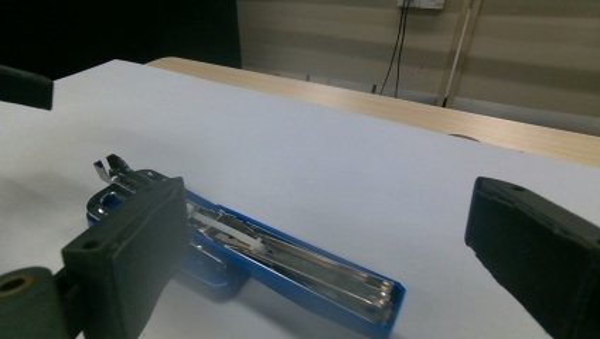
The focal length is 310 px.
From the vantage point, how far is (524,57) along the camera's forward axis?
3.695ft

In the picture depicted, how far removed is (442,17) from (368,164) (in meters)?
1.180

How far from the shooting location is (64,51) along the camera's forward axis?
0.745m

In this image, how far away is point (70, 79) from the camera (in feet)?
1.487

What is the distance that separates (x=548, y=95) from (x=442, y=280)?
134.4 cm

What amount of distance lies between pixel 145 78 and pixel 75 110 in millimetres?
107

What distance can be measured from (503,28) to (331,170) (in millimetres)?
1224

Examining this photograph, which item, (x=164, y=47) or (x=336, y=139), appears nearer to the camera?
(x=336, y=139)

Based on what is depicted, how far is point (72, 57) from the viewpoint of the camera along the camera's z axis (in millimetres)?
764

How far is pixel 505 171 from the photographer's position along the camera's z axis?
0.245m

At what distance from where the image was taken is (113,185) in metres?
0.210

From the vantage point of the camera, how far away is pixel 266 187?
244mm

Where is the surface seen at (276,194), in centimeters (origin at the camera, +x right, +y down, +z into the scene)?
(-1.8, 1.9, 23.7)

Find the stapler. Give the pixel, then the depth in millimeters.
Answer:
(283,266), 147 millimeters

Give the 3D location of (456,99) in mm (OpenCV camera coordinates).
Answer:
(673, -298, 1313)

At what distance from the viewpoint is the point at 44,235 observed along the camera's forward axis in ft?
0.697

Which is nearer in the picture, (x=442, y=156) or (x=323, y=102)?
(x=442, y=156)

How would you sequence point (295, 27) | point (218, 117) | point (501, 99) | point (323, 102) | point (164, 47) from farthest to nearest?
point (295, 27), point (501, 99), point (164, 47), point (323, 102), point (218, 117)
